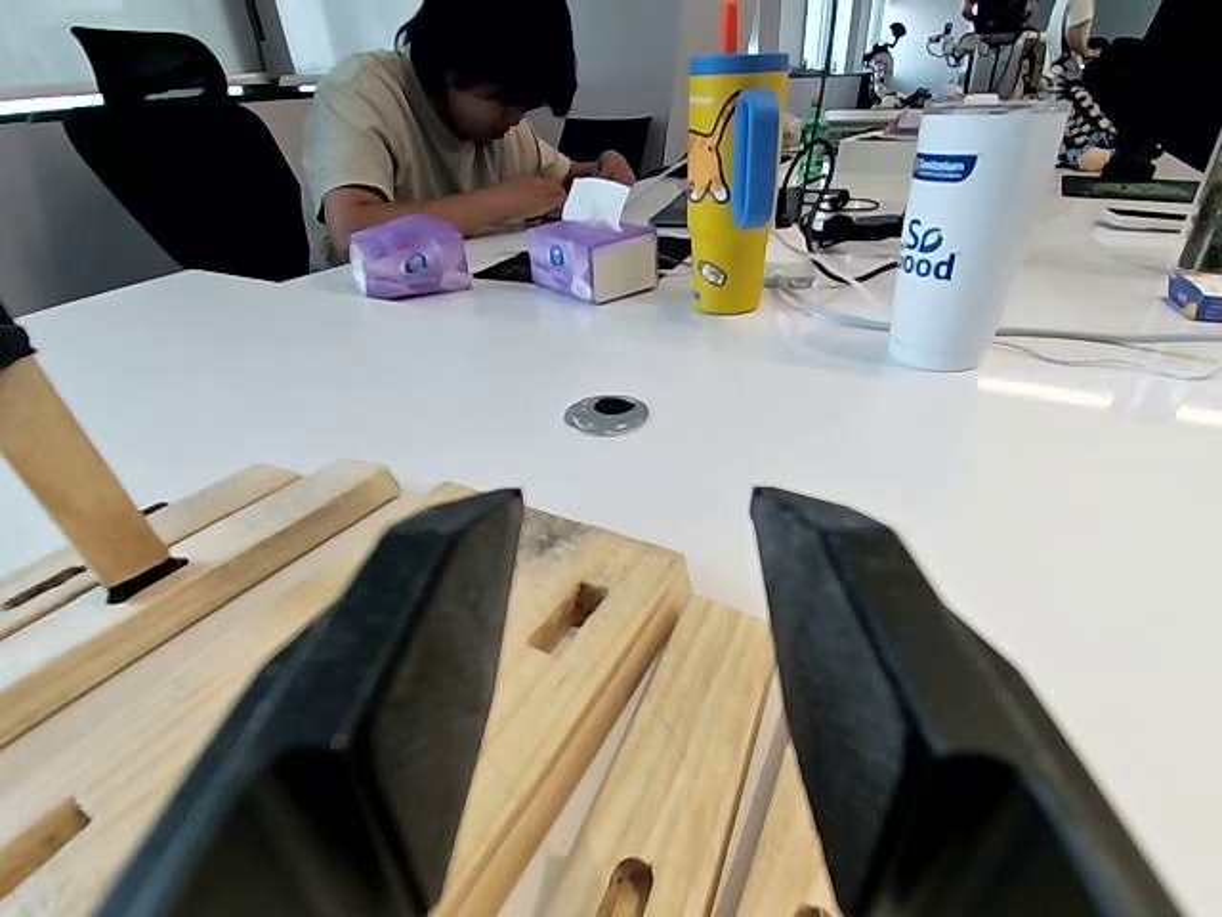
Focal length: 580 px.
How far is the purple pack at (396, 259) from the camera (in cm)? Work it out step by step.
Physical size ≈ 12.5 cm
Edge pixels: (351, 266), (465, 249)
Size in pixels = √((465 − 351)² + (266 − 249)²) = 115 px
Distance = focal length × physical size ÷ size in pixels = 580 × 12.5 ÷ 115 = 63.0 cm
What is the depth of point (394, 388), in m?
0.445
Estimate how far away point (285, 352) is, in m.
0.519
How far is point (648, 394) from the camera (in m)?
0.419
